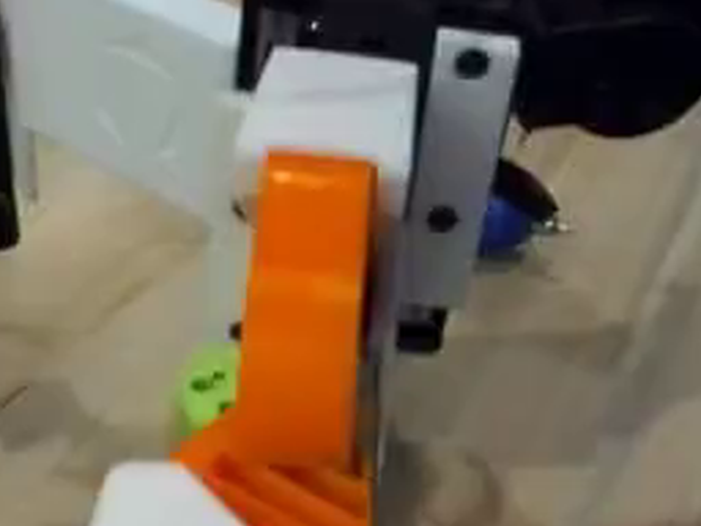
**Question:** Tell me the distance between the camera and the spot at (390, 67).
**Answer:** 217 mm

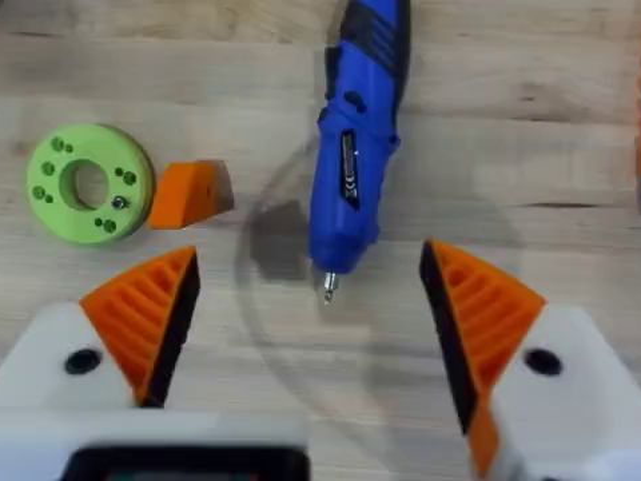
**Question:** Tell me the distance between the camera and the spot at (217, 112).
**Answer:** 356 mm

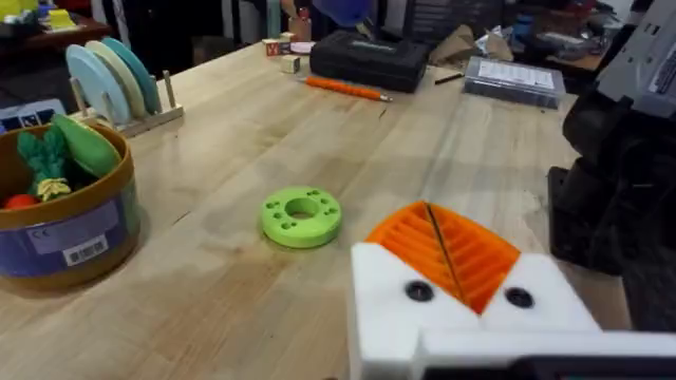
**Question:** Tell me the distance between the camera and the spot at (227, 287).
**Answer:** 351 mm

